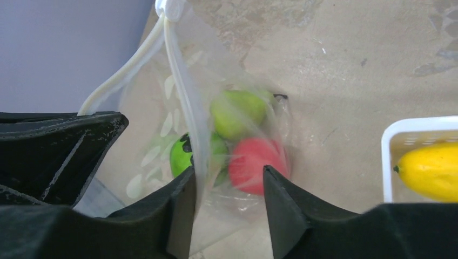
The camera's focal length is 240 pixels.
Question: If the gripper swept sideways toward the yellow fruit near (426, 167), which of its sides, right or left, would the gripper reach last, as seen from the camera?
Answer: right

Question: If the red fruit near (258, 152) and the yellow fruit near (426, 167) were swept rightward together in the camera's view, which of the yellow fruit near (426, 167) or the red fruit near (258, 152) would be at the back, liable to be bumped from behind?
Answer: the red fruit

